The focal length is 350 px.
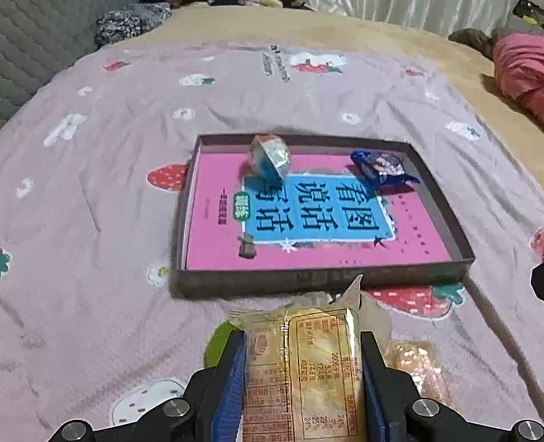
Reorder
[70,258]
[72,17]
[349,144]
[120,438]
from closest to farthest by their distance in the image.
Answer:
[120,438], [70,258], [349,144], [72,17]

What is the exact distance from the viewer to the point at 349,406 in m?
0.087

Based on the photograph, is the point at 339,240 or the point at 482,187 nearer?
the point at 339,240

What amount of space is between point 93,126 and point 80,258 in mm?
283

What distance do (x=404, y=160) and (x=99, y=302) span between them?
43.5 cm

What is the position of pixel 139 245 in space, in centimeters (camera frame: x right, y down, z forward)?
(-14.0, 2.4, 35.3)

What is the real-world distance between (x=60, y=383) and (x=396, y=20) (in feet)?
9.487

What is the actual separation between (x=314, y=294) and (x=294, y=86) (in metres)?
0.461

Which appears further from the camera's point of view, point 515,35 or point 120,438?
point 515,35

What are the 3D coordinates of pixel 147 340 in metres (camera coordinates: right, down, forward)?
(-0.107, 0.099, 0.274)

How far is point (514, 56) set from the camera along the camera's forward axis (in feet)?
2.426

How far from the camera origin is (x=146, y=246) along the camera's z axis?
0.353 metres

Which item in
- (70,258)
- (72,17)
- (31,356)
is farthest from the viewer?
(72,17)

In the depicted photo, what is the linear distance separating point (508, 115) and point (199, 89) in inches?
29.37

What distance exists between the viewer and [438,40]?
1324mm

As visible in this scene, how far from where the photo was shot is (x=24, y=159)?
44.5 centimetres

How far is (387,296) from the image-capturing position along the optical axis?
1.069ft

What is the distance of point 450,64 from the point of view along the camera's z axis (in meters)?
1.014

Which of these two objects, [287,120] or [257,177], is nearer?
[257,177]

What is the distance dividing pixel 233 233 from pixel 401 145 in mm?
283

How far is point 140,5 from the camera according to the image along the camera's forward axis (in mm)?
1198

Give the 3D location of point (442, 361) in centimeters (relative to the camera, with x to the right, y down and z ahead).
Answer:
(14.7, 12.1, 26.2)

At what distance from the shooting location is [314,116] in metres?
0.559
